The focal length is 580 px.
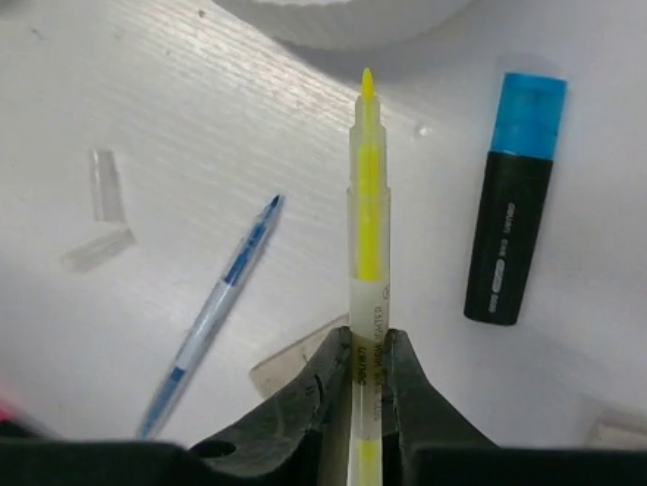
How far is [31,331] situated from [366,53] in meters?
0.209

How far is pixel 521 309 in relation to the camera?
0.818 feet

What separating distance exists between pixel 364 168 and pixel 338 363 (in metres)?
0.043

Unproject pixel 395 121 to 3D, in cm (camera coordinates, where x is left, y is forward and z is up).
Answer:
(-3.1, 25.0, 5.2)

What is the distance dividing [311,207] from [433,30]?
0.302ft

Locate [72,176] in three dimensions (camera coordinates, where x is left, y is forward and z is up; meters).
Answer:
(0.115, 0.282, 0.030)

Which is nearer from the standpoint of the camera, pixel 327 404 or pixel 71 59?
pixel 327 404

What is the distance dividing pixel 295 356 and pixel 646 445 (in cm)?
16.2

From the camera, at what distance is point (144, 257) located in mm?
280

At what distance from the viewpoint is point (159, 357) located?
28.6cm

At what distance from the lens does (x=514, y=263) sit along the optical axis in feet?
0.771

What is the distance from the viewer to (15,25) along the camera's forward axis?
0.910ft

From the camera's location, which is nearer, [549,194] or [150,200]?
[549,194]

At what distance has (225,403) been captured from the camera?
283 mm

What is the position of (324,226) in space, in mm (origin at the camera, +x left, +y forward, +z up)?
(-1, 262, 7)

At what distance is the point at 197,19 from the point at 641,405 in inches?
10.35

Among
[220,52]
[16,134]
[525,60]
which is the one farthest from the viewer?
[16,134]

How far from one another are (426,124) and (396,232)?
0.049 m

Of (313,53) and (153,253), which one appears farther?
(153,253)

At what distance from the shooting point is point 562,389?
0.250 meters

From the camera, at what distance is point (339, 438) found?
3.71 inches

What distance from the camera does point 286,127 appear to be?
25.9cm

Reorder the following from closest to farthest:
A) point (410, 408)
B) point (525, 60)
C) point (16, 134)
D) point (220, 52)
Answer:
point (410, 408) < point (525, 60) < point (220, 52) < point (16, 134)
